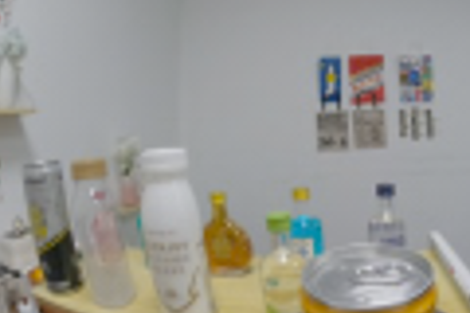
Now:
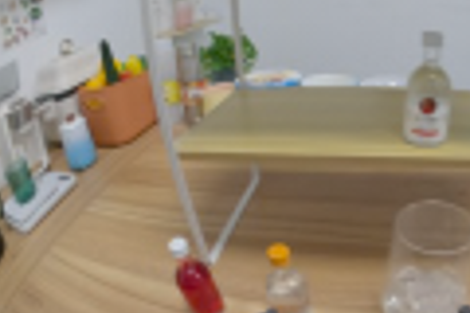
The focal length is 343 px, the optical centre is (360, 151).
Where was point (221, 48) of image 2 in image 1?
hidden
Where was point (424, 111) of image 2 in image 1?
out of view
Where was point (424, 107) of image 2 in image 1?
out of view
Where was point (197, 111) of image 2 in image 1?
out of view
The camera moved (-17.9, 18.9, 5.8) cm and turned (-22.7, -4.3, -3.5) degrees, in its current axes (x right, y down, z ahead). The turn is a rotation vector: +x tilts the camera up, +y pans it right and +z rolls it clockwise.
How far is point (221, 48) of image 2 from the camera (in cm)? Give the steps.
In image 1: hidden, so can't triangulate
Estimated depth ~ 136.7 cm
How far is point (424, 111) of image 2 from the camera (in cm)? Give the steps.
In image 1: out of view, so can't triangulate
Estimated depth ~ 28.3 cm
